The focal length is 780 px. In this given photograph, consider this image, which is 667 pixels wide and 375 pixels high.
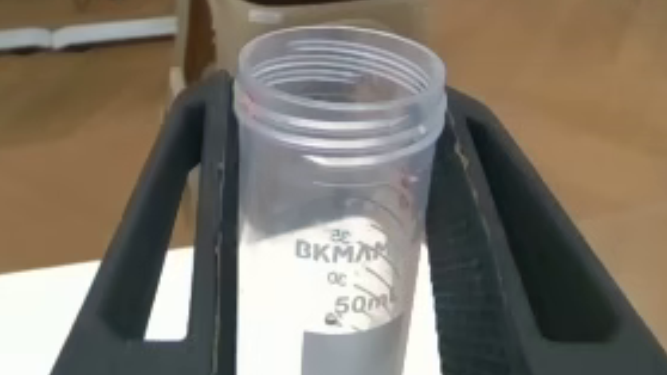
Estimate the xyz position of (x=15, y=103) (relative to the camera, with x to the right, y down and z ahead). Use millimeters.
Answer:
(-607, -159, 1428)

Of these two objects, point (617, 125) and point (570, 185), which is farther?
point (617, 125)

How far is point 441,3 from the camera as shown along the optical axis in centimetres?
184.2

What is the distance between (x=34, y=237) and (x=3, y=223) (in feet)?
0.20

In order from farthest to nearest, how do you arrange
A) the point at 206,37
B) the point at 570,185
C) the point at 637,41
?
the point at 637,41 → the point at 570,185 → the point at 206,37

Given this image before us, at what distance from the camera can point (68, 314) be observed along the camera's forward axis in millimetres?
315

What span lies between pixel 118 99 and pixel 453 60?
72.0 centimetres

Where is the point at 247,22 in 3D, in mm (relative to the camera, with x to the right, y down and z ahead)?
(-113, -214, 992)

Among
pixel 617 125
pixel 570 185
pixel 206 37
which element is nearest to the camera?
pixel 206 37

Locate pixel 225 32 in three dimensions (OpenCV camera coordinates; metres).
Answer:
(-0.145, -0.209, 1.025)

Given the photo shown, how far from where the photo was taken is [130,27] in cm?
160.0

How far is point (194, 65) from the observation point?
52.93 inches

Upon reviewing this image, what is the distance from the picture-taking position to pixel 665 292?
1324mm

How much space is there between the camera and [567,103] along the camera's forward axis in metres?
1.64

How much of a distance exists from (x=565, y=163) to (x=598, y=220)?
14.5 cm

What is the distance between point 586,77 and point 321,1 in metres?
0.90

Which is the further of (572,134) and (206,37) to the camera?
(572,134)

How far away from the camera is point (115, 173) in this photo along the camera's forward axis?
1.34 m

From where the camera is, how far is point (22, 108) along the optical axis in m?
1.43

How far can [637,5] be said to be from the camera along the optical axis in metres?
1.94

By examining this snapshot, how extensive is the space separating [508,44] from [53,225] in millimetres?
1066

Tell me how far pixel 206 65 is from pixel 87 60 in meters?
0.33
